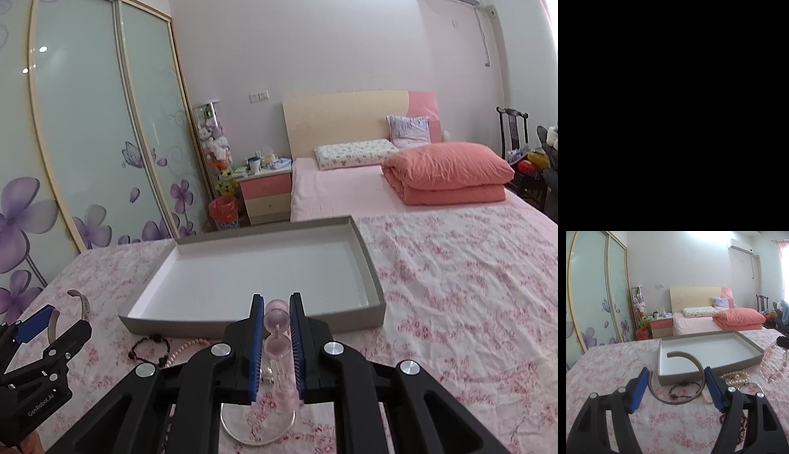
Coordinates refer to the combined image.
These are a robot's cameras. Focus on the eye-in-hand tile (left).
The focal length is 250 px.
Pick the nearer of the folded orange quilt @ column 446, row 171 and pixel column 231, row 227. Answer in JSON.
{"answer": "folded orange quilt @ column 446, row 171"}
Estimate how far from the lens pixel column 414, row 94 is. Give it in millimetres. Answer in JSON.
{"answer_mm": 1813}
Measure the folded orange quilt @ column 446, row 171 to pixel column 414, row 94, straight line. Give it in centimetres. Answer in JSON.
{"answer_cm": 137.1}
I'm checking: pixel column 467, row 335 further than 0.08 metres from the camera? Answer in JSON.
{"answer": true}
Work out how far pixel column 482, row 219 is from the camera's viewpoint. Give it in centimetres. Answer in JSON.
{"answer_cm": 35.9}
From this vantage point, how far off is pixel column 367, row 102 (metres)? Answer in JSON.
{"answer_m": 1.906}
